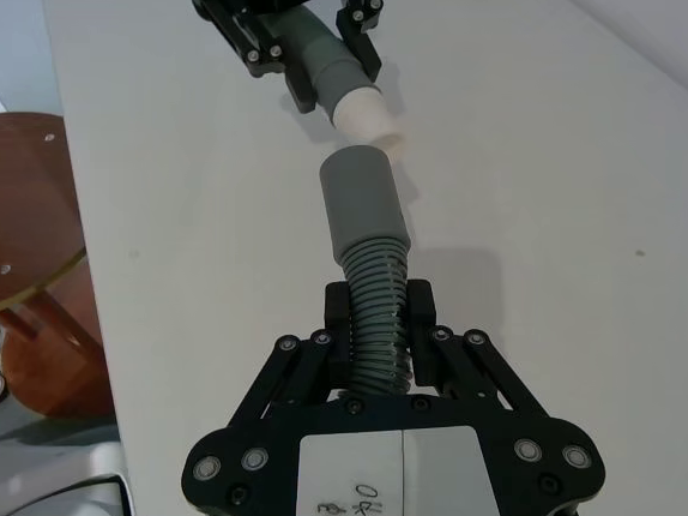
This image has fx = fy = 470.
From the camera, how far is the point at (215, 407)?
Roughly 0.253 meters.

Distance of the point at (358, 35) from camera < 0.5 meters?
yes

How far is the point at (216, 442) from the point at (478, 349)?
Just about 0.079 meters.

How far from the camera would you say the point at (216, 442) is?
Around 0.116 meters.

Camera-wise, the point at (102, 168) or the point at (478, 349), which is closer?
Closer: the point at (478, 349)

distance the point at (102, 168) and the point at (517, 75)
Around 0.323 meters, point to point.

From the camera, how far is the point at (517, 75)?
Estimated at 0.360 meters.

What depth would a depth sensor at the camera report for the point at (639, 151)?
0.312 meters or so.

